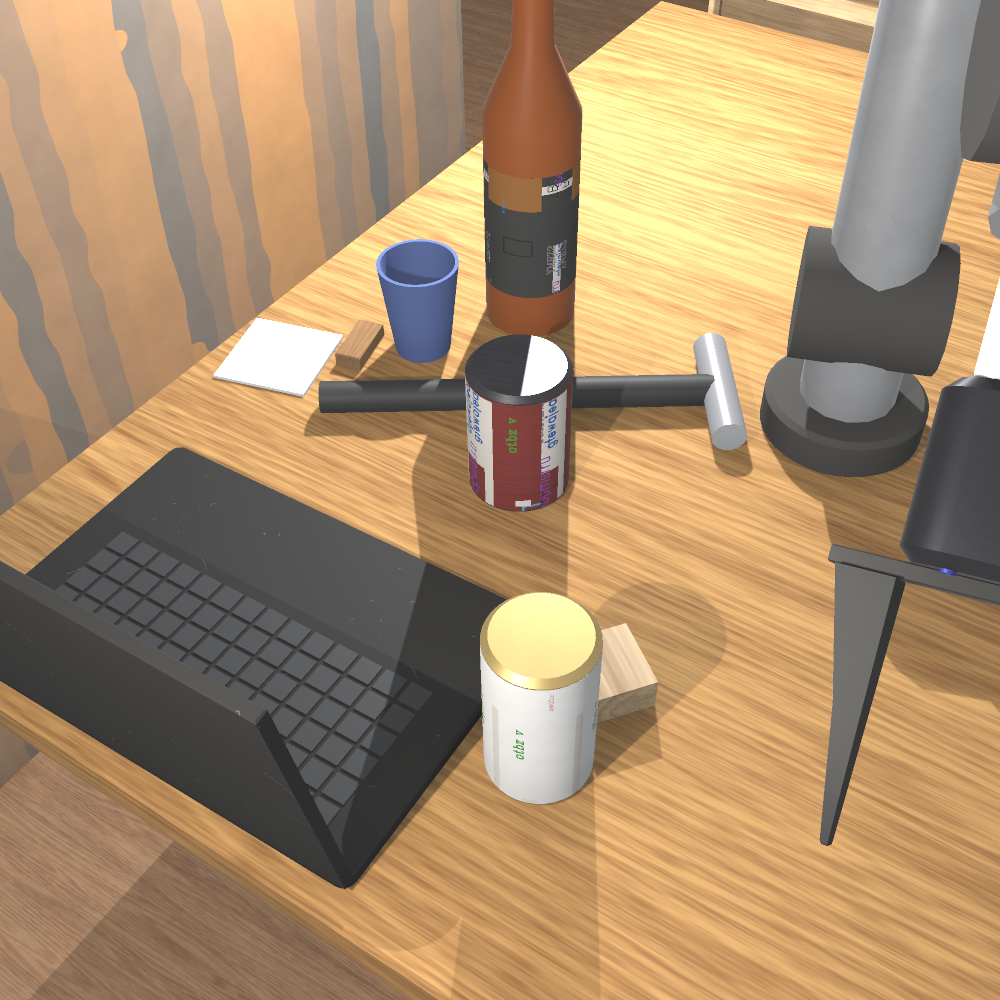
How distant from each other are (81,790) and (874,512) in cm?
104.1

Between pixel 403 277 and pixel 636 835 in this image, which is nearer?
pixel 636 835

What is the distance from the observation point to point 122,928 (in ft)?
4.46

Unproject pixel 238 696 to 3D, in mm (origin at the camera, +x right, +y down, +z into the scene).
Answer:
(-112, 84, 523)

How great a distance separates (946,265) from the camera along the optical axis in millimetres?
816

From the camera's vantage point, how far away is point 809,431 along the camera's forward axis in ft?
2.93

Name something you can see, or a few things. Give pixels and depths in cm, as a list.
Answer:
- block [359, 344]: 100.3 cm

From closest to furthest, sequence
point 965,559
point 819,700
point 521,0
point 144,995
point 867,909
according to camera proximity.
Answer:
point 965,559, point 867,909, point 819,700, point 521,0, point 144,995

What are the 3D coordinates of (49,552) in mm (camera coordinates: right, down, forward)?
(-318, 37, 863)

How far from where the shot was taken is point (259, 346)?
1019 mm

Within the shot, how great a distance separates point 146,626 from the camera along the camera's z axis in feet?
2.62

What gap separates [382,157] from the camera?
1652 mm

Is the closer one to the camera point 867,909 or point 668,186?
point 867,909

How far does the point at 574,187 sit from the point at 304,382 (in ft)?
0.87

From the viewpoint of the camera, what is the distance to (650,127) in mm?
1273

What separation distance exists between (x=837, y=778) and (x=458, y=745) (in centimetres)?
37.7

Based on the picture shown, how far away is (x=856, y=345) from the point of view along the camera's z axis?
838 mm

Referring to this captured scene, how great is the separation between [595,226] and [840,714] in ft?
2.67
